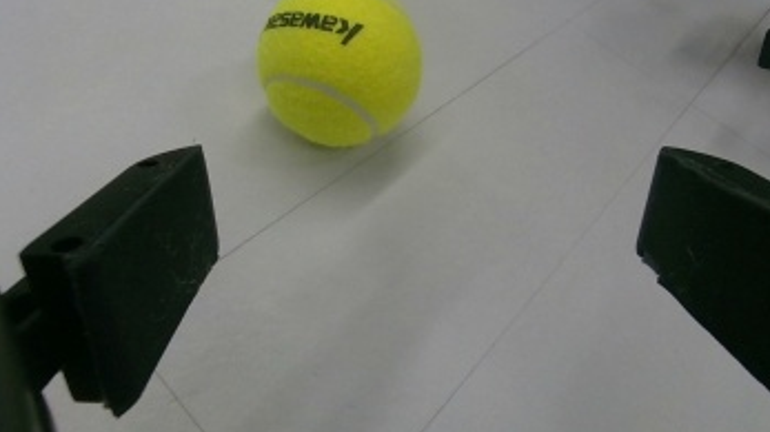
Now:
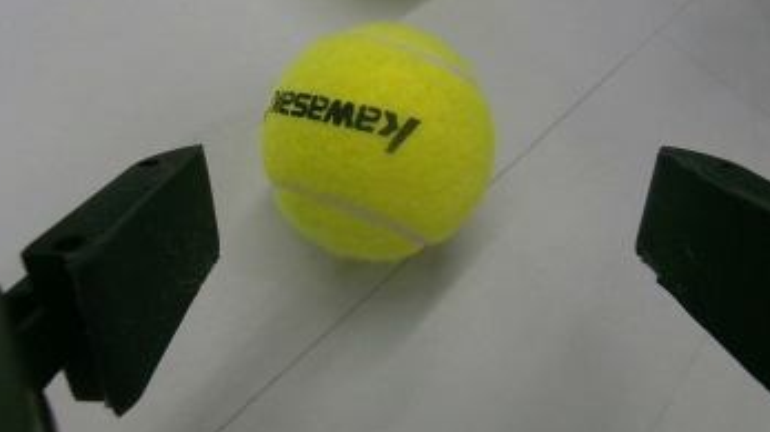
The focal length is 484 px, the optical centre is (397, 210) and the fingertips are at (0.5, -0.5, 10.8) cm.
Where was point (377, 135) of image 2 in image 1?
[335, 33]
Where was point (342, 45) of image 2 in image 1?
out of view
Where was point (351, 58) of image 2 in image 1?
out of view
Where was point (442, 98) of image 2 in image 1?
[379, 13]
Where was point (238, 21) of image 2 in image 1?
[237, 3]
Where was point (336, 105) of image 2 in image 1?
[308, 16]
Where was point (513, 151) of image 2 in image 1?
[450, 94]
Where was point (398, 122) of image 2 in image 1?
[349, 26]
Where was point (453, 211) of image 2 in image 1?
[389, 92]
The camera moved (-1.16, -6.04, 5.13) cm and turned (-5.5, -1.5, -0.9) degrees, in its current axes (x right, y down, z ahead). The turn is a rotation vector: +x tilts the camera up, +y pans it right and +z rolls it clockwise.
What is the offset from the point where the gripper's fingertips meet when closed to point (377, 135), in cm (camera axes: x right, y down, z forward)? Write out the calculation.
Same point in image 1: (335, 33)
Lens distortion: small
Corrected for the turn = (335, 33) rotated by (5.5, 1.5, 0.9) degrees = (349, -22)
Shift in y = -22 - 135 = -157 px
Pixels from centre = -22 - 210 = -232 px
Depth = (focal length * move down - pixels from centre * move ahead) / shift = (484 * (-6.04) - (-232) * 5.13) / (-157) = (-2923.36 - (-1190.16)) / (-157) = -1733.2 / (-157) = 11.0 cm
Right of the camera = (x - centre x) * depth / focal length = (377 - 397) * 11.0 / 484 = -0.5 cm
Down from the camera = (y - centre y) * depth / focal length = (135 - 210) * 11.0 / 484 = -1.7 cm
Offset = (right, down, depth) - fingertips = (-0.5, -1.7, 11.0) - (0.5, -0.5, 10.8) = (-1.0, -1.2, 0.2) cm
Would closing now pinch that exact spot? maybe
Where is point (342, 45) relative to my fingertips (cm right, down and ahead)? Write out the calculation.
Same point in image 1: out of view, so can't triangulate
Depth ~ 11.8 cm
Right of the camera = (x - centre x) * depth / focal length = (342 - 397) * 11.8 / 484 = -1.3 cm
Down from the camera = (y - centre y) * depth / focal length = (45 - 210) * 11.8 / 484 = -4.0 cm
Offset = (right, down, depth) - fingertips = (-1.3, -4.0, 11.8) - (0.5, -0.5, 10.8) = (-1.8, -3.5, 1.0) cm
Would closing now pinch that exact spot? no
